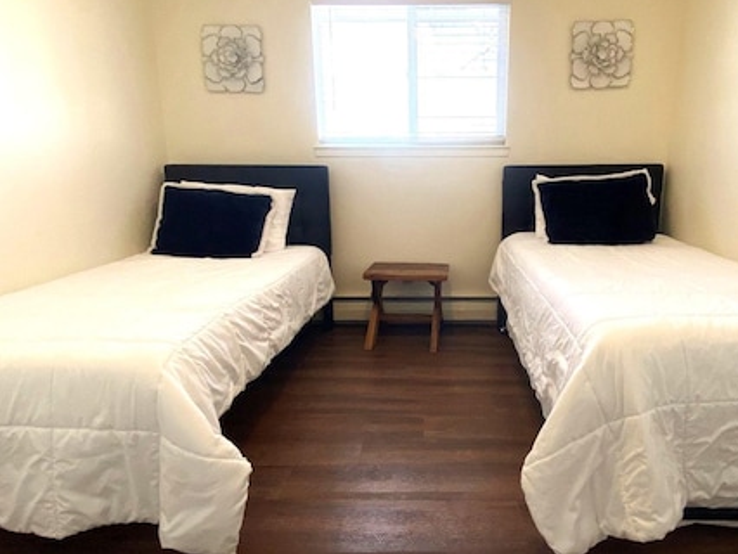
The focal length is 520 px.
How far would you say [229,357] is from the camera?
1.75m

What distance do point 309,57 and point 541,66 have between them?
1411 mm

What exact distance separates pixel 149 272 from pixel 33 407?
1.11 meters

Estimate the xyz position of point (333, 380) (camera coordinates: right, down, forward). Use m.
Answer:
(-0.16, 0.52, 2.64)

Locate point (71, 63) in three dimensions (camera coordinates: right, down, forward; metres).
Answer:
(-1.37, -1.00, 2.63)

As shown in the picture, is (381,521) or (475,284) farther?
(475,284)

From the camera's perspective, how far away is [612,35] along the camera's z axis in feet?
9.71

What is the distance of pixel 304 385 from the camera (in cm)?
260

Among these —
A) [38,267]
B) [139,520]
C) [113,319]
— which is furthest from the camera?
[38,267]

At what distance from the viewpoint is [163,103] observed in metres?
3.41

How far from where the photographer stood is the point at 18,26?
231 centimetres

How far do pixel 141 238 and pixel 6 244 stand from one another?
951 millimetres

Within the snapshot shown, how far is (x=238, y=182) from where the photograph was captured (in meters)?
3.33

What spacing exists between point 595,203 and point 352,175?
149 cm

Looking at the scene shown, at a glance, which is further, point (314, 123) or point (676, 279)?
point (314, 123)

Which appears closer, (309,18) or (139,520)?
(139,520)

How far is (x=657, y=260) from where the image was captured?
2.27 meters

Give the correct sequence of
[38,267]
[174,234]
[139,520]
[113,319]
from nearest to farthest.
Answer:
[139,520] → [113,319] → [38,267] → [174,234]

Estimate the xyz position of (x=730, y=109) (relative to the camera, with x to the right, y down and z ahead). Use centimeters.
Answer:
(182, -84, 242)

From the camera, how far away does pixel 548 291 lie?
1.91m

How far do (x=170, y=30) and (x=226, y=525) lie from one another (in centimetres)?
298

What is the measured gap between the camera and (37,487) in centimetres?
146

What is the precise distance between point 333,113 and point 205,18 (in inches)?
35.9
